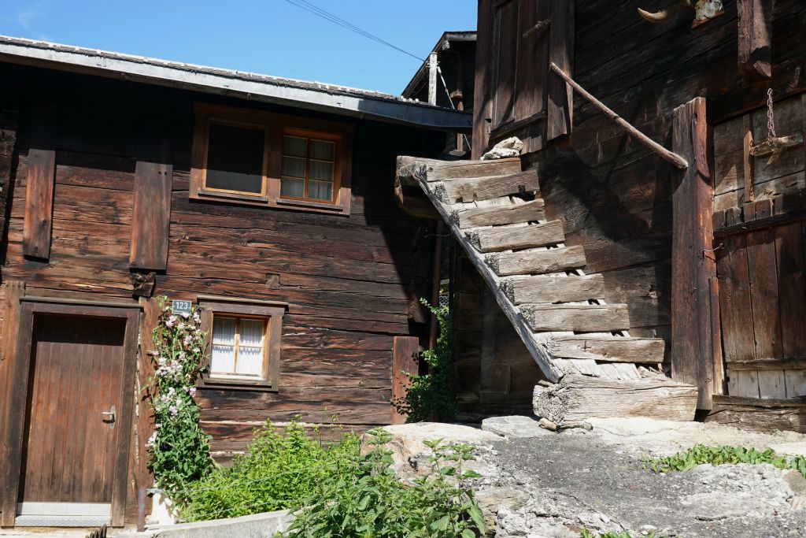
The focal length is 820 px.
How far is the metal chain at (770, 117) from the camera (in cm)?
517.2
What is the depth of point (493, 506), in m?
4.05
